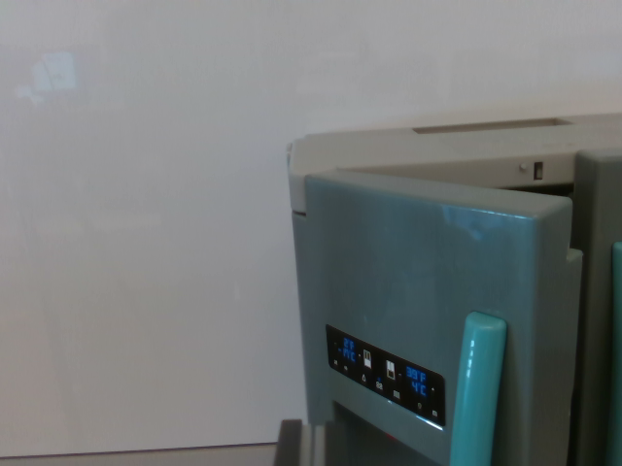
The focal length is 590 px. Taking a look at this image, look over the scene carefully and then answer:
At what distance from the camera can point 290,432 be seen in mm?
142

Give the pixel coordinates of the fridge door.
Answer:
(428,291)

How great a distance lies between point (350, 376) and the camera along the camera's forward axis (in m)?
0.363

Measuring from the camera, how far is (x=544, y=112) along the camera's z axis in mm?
509

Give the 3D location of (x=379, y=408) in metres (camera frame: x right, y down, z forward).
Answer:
(0.038, 0.099, 0.350)

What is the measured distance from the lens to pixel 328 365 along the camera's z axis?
37.8cm

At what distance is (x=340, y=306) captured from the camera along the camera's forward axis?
0.350 meters

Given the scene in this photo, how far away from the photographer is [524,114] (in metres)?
0.509

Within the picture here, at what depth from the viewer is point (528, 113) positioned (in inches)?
20.03

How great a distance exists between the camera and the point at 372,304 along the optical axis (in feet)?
1.073
